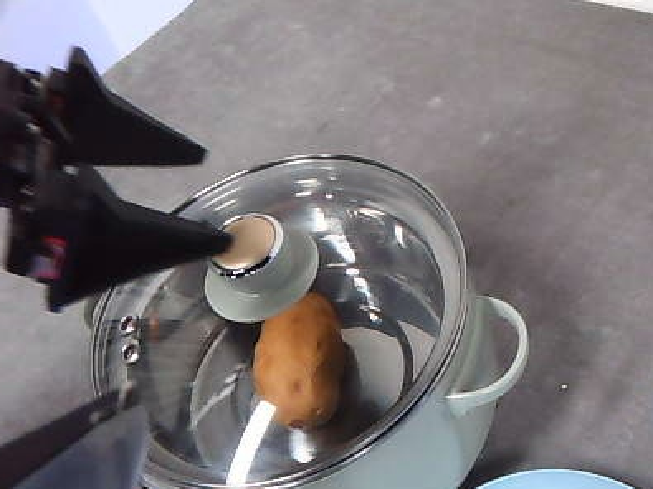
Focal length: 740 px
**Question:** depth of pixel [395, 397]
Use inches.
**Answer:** 20.4

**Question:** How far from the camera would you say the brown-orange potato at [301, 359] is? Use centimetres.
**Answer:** 47.5

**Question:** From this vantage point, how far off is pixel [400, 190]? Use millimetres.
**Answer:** 497

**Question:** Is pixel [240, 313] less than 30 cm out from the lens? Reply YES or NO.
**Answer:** NO

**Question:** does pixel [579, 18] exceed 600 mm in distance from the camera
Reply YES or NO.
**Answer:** YES

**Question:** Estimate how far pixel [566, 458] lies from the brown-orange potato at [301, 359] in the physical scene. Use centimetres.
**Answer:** 19.0

